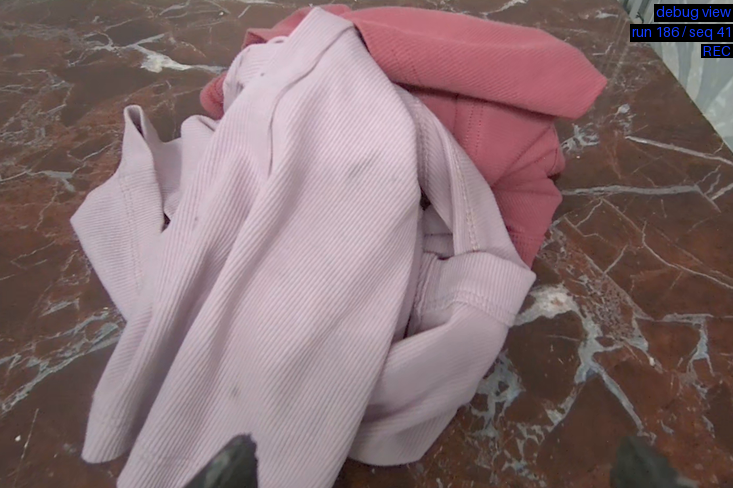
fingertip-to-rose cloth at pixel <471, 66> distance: 0.16 metres
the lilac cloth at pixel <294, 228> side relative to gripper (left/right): left
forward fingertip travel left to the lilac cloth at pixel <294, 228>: 0.09 metres
